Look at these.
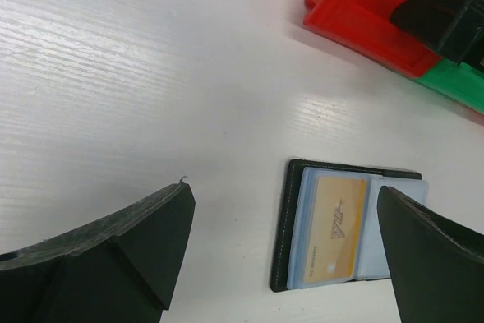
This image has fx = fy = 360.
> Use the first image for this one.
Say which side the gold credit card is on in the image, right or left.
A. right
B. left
A
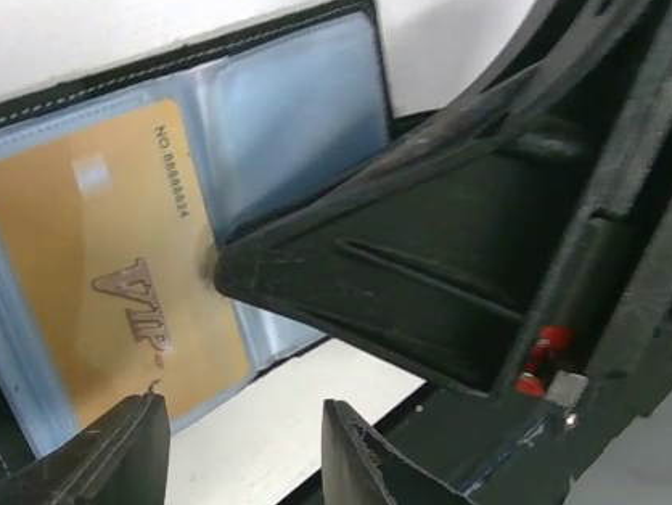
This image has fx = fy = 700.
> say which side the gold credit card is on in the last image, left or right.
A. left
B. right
A
